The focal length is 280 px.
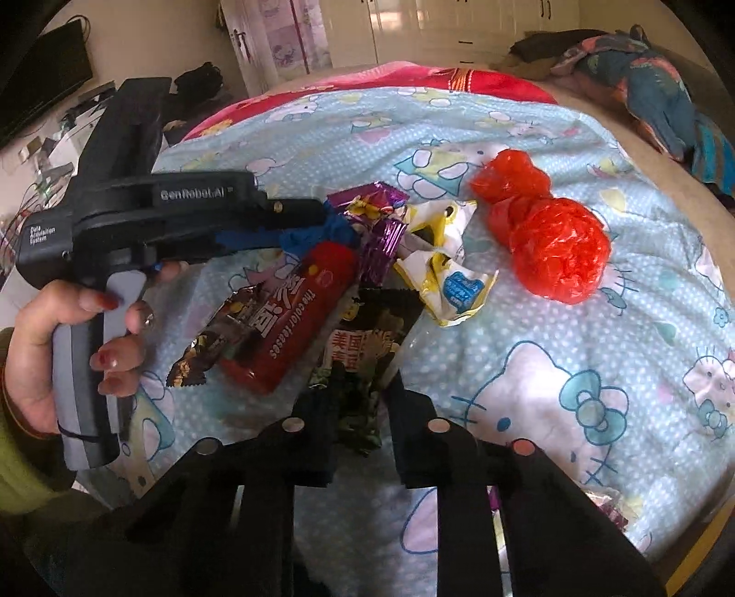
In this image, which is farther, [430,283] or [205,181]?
[430,283]

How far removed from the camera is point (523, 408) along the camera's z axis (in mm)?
111

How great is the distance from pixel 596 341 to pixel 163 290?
0.294 m

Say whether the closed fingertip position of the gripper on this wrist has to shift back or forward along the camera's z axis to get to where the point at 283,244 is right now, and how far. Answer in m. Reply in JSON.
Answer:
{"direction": "forward", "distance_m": 0.051}

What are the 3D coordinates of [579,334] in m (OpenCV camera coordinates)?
(0.114, 0.017, 0.118)

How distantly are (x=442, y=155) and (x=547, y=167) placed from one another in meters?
0.113

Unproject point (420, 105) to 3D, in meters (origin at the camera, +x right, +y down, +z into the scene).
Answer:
(0.084, -0.304, 0.355)

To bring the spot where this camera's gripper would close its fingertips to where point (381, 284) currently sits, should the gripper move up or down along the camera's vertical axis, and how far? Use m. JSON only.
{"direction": "up", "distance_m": 0.045}

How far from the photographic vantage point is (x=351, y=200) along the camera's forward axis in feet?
0.503

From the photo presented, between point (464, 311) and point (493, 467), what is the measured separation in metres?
0.075

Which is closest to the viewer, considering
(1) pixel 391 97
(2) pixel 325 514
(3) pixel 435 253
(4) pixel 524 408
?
(2) pixel 325 514

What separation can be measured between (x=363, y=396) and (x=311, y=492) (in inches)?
1.79

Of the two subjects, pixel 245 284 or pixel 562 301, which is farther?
pixel 245 284

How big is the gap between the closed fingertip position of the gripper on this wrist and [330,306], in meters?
0.042

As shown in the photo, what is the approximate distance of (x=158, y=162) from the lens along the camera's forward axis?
1.287 ft

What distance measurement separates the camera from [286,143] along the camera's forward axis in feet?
1.022

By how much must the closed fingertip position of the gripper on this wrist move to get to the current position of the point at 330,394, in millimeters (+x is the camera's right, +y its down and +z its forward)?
(-13, -4, -35)

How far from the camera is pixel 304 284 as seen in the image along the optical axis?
0.451ft

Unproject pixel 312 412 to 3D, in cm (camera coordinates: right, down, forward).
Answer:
(-1.7, 3.6, 8.5)

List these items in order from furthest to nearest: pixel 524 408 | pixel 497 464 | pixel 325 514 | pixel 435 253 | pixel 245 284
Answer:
pixel 245 284, pixel 435 253, pixel 524 408, pixel 325 514, pixel 497 464

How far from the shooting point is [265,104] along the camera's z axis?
0.499 m

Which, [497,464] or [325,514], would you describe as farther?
[325,514]

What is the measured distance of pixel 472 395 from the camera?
12.0 centimetres

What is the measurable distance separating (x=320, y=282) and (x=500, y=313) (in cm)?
9.4

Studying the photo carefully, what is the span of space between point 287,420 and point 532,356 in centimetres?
11.3

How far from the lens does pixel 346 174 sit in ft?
0.787

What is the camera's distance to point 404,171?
9.08 inches
